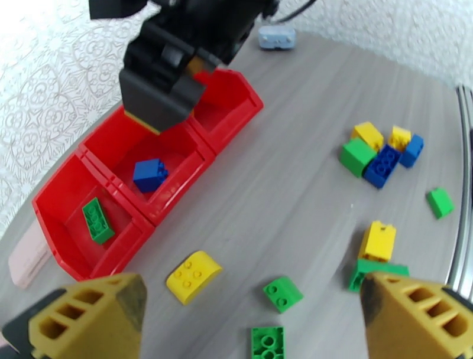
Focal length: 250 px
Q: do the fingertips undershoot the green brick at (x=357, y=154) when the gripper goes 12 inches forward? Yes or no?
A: no
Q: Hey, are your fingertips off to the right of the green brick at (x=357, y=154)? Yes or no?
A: no
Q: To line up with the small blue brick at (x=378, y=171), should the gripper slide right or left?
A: right
